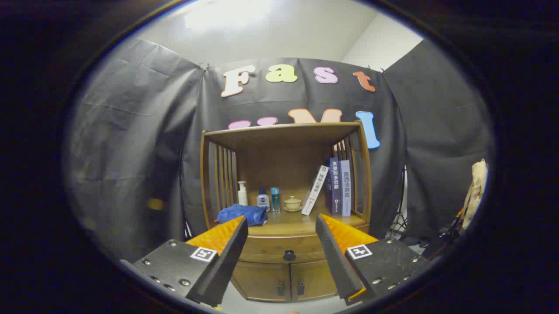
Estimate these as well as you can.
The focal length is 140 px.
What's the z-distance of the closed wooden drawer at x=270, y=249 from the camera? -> 377 mm.
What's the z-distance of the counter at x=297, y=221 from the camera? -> 502 mm.
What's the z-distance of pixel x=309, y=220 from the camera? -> 498 mm.
